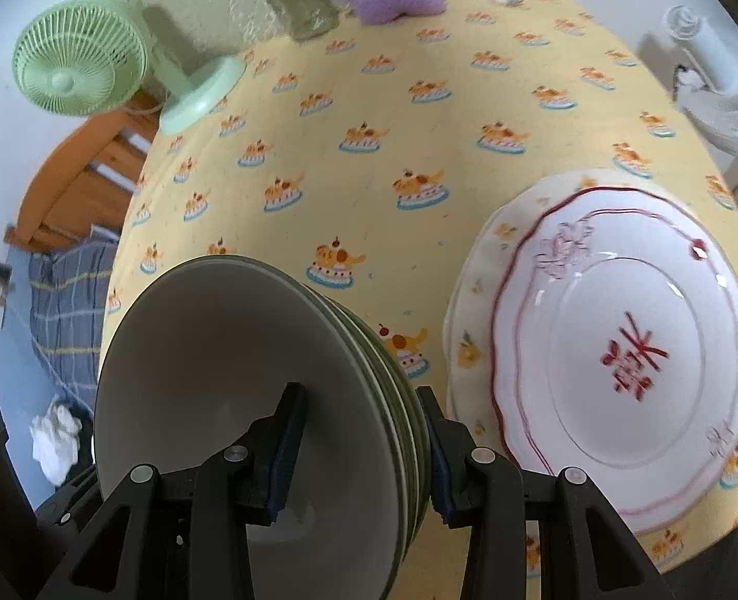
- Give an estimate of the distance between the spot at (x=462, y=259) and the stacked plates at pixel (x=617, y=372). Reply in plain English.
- Looks like 117 mm.
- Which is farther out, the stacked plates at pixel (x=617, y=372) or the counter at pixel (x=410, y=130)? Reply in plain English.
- I think the counter.
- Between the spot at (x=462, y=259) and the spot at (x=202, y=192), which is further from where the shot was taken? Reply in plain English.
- The more distant is the spot at (x=202, y=192).
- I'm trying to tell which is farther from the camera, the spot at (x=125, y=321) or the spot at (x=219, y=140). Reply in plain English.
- The spot at (x=219, y=140) lies farther out.
